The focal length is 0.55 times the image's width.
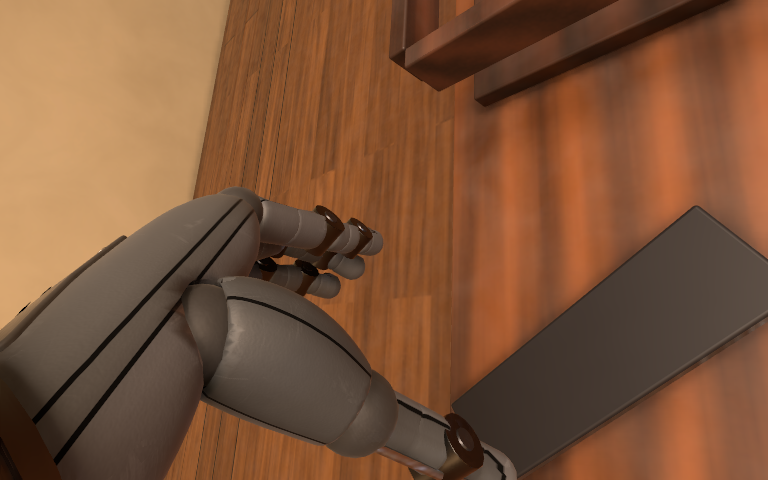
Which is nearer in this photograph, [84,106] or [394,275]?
[394,275]

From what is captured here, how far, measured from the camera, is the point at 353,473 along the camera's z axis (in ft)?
3.167

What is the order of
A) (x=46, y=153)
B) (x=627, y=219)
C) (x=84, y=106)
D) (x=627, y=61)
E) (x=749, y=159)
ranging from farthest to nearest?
(x=84, y=106), (x=46, y=153), (x=627, y=61), (x=627, y=219), (x=749, y=159)

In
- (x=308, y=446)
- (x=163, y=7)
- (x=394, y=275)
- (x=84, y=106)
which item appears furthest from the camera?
(x=163, y=7)

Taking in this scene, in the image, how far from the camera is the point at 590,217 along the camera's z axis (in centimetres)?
25.6

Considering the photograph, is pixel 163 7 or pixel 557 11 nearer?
pixel 557 11

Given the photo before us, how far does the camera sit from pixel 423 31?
29.6 cm

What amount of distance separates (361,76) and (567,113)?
44.55 inches

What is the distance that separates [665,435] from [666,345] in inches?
1.73

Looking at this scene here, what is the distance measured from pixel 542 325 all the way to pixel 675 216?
0.304ft

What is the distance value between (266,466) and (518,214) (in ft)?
3.941

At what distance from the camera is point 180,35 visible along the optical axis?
7.550 ft

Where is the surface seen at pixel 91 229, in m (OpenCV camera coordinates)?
(-1.270, -0.046, 1.882)

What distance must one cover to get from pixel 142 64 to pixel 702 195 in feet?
8.198

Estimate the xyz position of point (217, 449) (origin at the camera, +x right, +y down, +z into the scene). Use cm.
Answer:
(-55.1, 69.3, 143.4)

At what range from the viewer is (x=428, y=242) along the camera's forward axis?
0.961 metres

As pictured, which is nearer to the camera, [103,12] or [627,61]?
[627,61]

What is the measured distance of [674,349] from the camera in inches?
7.87

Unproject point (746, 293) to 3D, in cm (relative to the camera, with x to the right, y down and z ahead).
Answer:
(15.6, 2.3, 18.6)

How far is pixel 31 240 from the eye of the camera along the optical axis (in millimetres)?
1733

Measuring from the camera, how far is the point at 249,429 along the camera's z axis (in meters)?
1.320

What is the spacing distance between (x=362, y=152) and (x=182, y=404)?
119.0 cm

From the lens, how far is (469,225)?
320 millimetres
